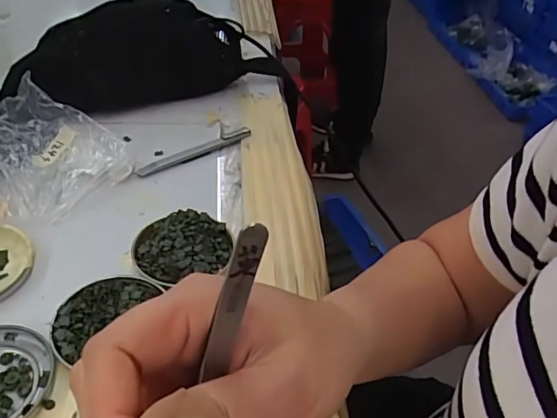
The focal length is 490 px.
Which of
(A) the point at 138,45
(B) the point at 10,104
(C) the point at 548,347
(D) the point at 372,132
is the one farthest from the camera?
(D) the point at 372,132

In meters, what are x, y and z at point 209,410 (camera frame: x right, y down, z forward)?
(-0.022, 0.063, 0.152)

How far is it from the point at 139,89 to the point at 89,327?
0.321m

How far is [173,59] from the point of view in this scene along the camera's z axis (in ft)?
1.791

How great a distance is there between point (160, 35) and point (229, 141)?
0.142 metres

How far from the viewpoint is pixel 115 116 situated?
1.828ft

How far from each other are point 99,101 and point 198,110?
113 millimetres

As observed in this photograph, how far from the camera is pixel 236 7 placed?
2.669 feet

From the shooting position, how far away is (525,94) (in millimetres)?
2240

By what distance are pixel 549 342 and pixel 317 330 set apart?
10.8cm

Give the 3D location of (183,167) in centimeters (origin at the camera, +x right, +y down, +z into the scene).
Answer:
(-9.3, -4.1, 48.2)

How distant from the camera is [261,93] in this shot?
1.993 ft

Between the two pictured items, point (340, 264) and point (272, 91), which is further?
point (340, 264)

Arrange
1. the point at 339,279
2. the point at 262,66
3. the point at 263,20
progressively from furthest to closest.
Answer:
the point at 339,279 → the point at 263,20 → the point at 262,66

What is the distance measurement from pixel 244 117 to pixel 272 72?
0.104 metres

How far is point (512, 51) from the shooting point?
2483mm

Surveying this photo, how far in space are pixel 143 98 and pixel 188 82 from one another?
2.21 inches

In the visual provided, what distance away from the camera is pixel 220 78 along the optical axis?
0.590 metres

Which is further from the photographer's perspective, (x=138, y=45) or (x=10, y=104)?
(x=138, y=45)

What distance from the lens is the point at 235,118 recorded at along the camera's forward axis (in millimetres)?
552

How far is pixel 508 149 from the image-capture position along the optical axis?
2.392 meters

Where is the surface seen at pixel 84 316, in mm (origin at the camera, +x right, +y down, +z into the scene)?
(-131, 73, 329)

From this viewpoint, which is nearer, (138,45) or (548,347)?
(548,347)
